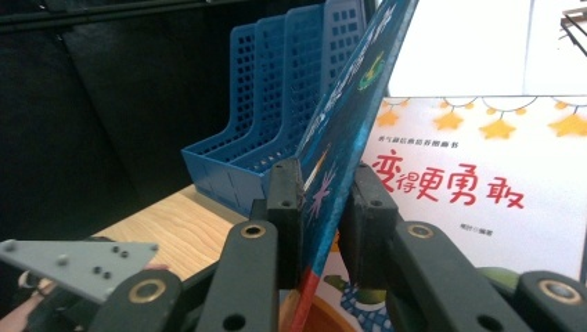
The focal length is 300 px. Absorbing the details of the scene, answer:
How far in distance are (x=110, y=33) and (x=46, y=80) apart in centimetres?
25.7

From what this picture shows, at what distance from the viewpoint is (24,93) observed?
2.997 feet

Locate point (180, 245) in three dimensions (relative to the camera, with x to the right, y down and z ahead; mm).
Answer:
(-160, 115, 429)

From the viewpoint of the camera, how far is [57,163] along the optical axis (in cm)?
98.1

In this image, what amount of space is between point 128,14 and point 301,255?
126.3 cm

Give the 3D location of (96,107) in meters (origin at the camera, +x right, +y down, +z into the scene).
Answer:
(-0.685, -0.204, 1.041)

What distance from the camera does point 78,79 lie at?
1.002 meters

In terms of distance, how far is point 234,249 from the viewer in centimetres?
6.6

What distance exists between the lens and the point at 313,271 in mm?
75

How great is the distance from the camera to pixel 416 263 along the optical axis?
2.48 inches

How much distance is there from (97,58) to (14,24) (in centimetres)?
21.2

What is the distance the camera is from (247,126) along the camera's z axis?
2.052ft

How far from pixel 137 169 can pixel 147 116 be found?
207 mm

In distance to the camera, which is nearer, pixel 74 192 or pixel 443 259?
pixel 443 259

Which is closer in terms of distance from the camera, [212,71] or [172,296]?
[172,296]

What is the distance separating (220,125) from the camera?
1368 mm

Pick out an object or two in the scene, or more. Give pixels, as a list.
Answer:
- book cover [346,125]

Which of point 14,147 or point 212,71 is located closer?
point 14,147
